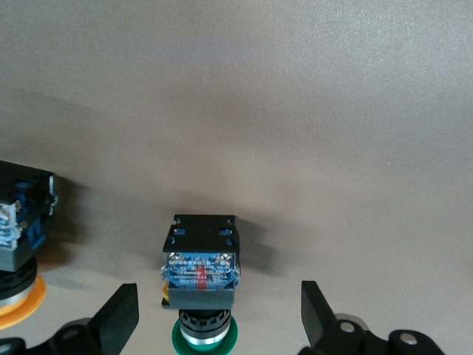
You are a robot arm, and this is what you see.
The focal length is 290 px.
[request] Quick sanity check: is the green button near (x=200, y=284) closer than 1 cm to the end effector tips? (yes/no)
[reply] No.
